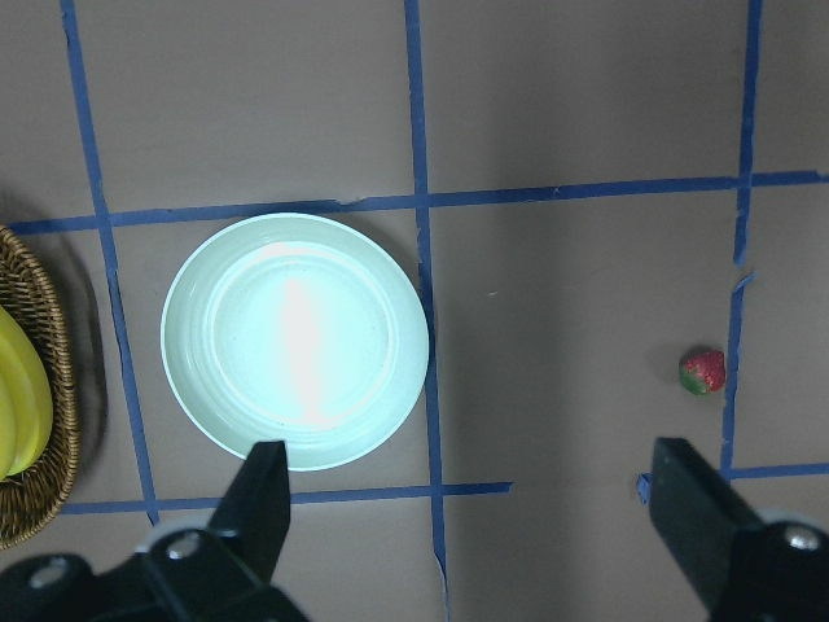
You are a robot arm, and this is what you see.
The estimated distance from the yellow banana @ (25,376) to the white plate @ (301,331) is 8 inches.
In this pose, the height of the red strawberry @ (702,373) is 1 inch.
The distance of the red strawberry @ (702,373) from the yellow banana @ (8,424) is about 20 inches.
